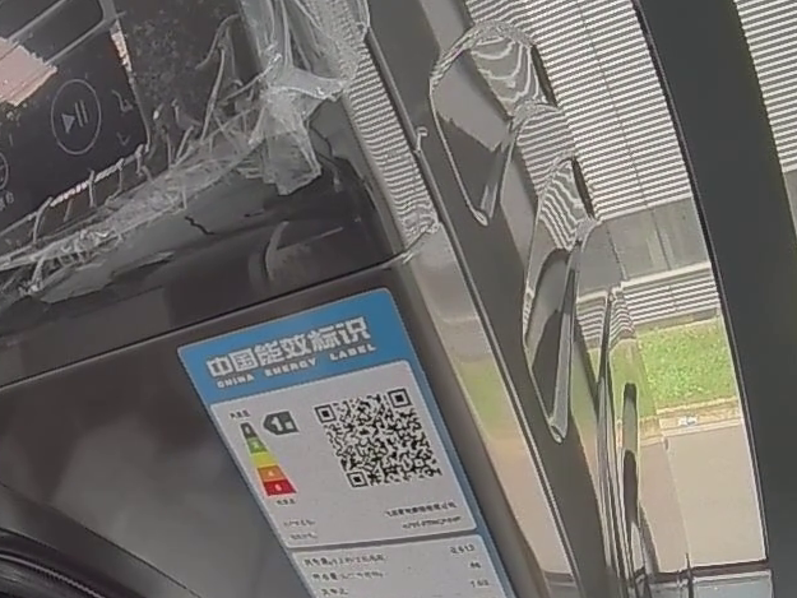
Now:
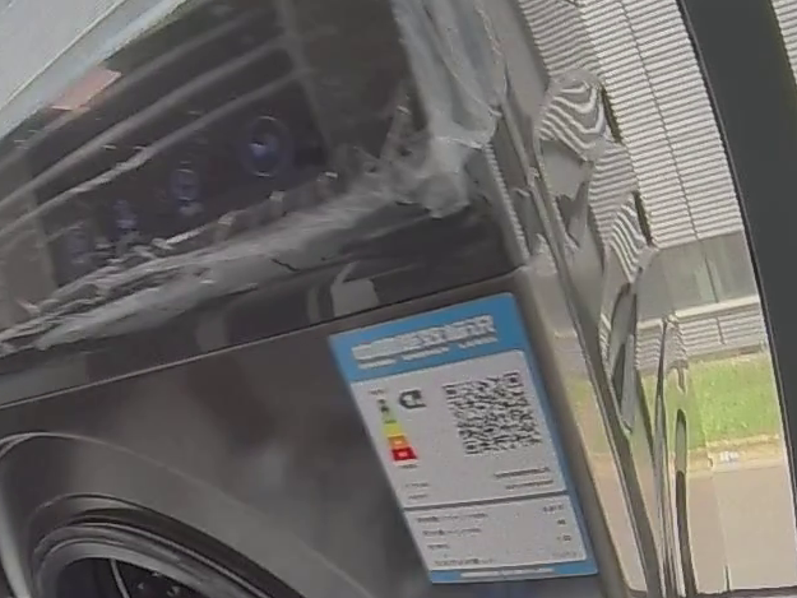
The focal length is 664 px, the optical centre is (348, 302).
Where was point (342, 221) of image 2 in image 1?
[168, 204]
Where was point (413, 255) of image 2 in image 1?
[263, 244]
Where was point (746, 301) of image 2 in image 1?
[699, 266]
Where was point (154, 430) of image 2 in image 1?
[17, 456]
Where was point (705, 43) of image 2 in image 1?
[645, 0]
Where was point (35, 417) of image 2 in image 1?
out of view
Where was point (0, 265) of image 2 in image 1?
out of view
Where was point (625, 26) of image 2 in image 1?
out of view
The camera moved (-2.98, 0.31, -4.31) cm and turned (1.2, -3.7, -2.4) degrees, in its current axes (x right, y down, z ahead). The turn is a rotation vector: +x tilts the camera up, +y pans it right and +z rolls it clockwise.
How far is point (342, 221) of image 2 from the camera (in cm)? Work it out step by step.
Same point in image 1: (168, 204)
Lens distortion: small
Without the rotation = (168, 204) rotated by (-1.2, 3.7, 2.4) degrees = (218, 213)
Disparity in x = 218 - 342 = -124 px
Pixels from centre = 218 - 348 = -130 px
Depth = (focal length · move right - pixels from centre · move ahead) / disparity = (664 · (-2.98) - (-130) · (-4.31)) / (-124) = (-1978.72 - 560.3) / (-124) = -2539.02 / (-124) = 20.5 cm
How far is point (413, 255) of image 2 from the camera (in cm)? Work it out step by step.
Same point in image 1: (263, 244)
Lens distortion: small
Without the rotation = (263, 244) rotated by (-1.2, 3.7, 2.4) degrees = (309, 256)
Disparity in x = 309 - 413 = -104 px
Pixels from centre = 309 - 348 = -39 px
Depth = (focal length · move right - pixels from centre · move ahead) / disparity = (664 · (-2.98) - (-39) · (-4.31)) / (-104) = (-1978.72 - 168.09) / (-104) = -2146.81 / (-104) = 20.6 cm
